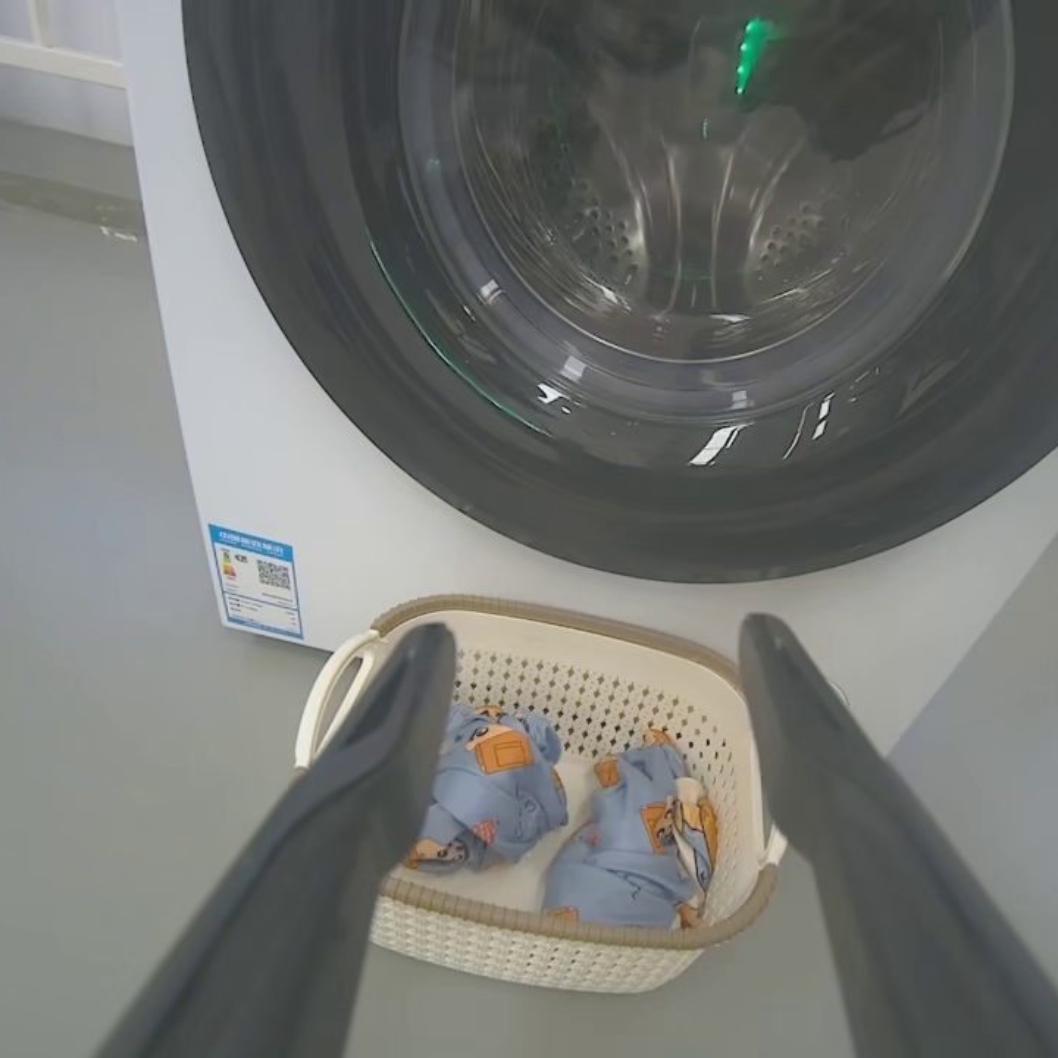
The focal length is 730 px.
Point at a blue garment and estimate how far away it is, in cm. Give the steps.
Pixel: (495, 810)
Edges: (479, 867), (523, 711)
Apparent span = sqrt((523 - 479)**2 + (867 - 711)**2) = 162 px
True span ~ 10.4 cm
Depth = focal length * true span / apparent span = 730 * 10.4 / 162 = 46.9 cm
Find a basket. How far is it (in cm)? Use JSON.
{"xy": [613, 678], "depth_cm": 55.6}
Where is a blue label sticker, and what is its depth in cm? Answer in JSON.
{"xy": [254, 567], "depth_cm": 55.3}
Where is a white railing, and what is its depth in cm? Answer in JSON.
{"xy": [33, 49], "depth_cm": 108.5}
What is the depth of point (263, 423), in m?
0.47
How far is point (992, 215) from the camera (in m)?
0.33
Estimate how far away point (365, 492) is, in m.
0.49
